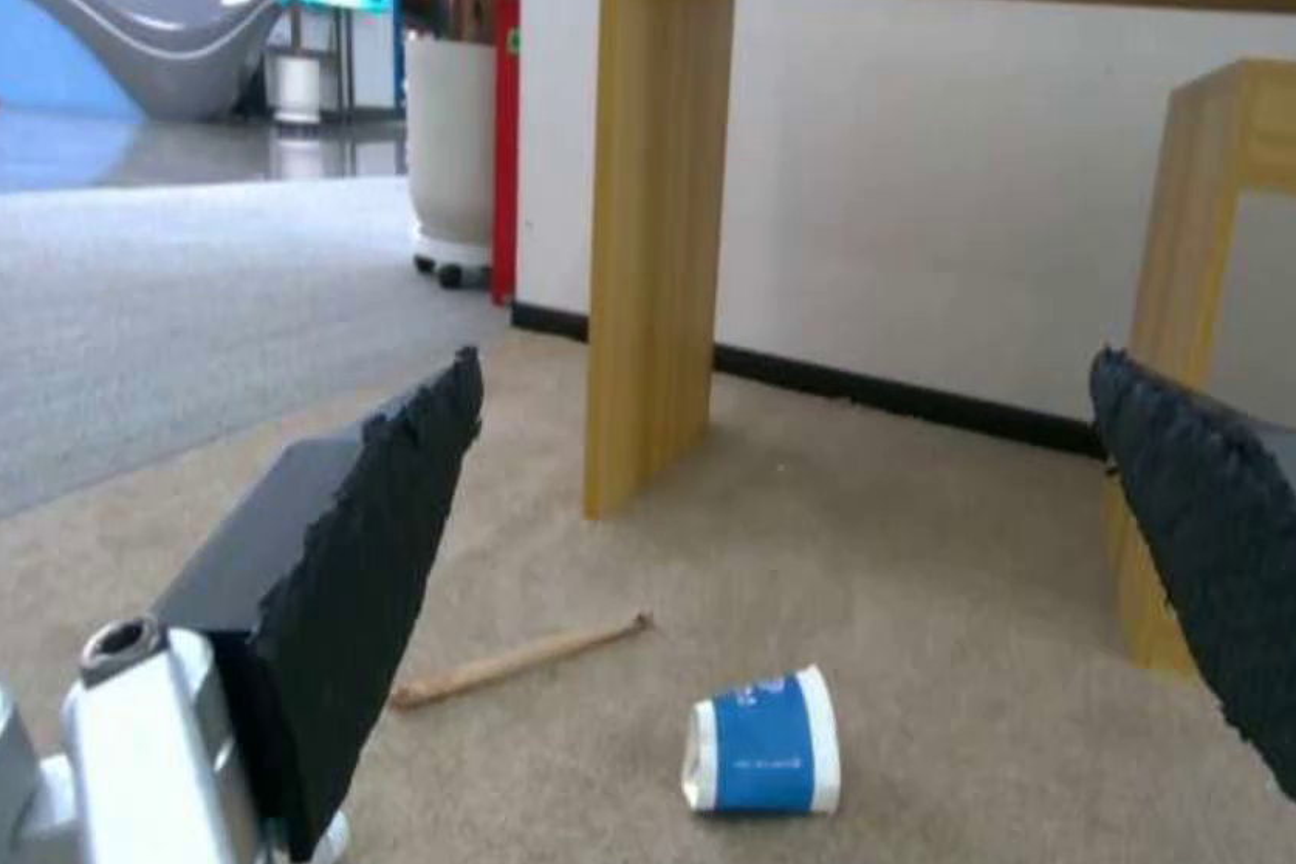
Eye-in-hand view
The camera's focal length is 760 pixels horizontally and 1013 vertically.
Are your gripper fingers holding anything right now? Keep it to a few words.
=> No, they're empty.
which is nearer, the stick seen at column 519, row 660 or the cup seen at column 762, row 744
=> The cup.
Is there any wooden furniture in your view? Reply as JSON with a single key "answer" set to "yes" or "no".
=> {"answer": "yes"}
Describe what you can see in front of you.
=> A blue and white paper cup lies on its side on a beige carpet, with a thin brown stick near it, between my two dark gripper fingers. Behind them are light wooden furniture legs against a white wall with a black baseboard. In the background on the left there is grey flooring, a white planter on casters and a curved grey object.
